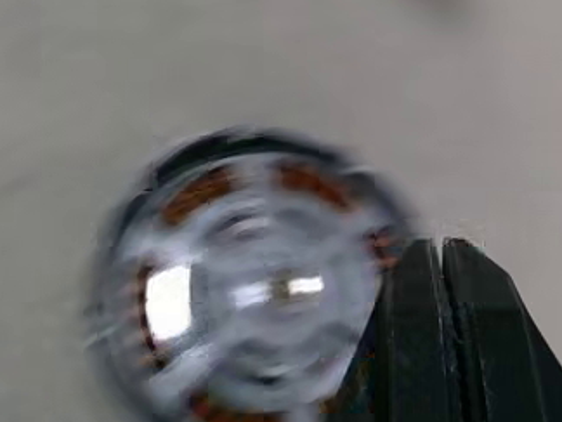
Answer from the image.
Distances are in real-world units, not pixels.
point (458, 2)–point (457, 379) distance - 20 centimeters
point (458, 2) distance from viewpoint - 24 centimeters
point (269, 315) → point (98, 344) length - 4 centimeters
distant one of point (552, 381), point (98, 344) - point (98, 344)
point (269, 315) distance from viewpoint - 16 centimeters
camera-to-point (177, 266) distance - 16 centimeters
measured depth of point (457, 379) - 7 centimeters
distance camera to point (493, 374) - 7 centimeters
